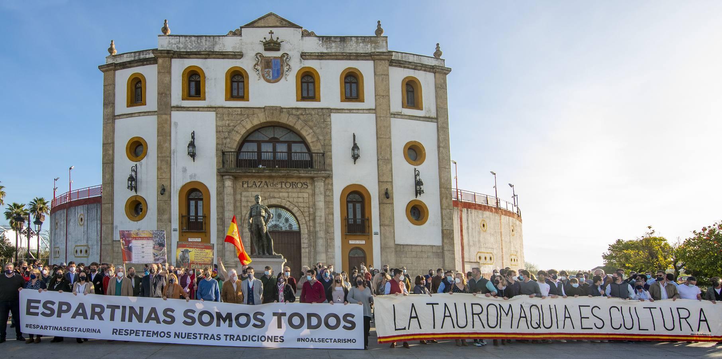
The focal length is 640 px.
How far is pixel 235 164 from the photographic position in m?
28.1

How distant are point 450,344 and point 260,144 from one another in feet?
56.3

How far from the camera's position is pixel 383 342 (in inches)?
522

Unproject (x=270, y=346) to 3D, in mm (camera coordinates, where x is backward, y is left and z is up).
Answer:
(-12992, 1839, -3382)

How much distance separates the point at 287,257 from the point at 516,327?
1557 centimetres

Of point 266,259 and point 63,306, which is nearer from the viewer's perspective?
point 63,306

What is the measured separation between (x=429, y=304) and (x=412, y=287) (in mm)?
13797

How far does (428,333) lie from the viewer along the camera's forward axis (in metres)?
13.5

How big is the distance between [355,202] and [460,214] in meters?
9.00

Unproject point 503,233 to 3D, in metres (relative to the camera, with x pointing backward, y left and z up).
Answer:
(-38.62, -8.61, -3.26)

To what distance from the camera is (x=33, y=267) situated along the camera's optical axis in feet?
56.1

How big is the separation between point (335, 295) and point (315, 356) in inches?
82.7

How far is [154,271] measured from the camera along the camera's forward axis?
50.2 feet

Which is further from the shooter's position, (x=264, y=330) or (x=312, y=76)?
(x=312, y=76)

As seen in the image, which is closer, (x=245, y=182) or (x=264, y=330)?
(x=264, y=330)

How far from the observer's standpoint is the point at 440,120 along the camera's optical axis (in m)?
30.3

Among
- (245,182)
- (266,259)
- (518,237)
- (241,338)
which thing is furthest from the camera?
(518,237)

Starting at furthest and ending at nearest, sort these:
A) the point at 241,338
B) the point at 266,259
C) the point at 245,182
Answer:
the point at 245,182 > the point at 266,259 > the point at 241,338

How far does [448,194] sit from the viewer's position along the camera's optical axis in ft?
96.9

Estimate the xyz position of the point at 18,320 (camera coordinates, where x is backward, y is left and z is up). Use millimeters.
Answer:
(-13688, 7309, -3001)

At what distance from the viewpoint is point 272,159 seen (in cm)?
2881

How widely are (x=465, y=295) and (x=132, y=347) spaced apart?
6915 millimetres

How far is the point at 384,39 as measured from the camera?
3000cm
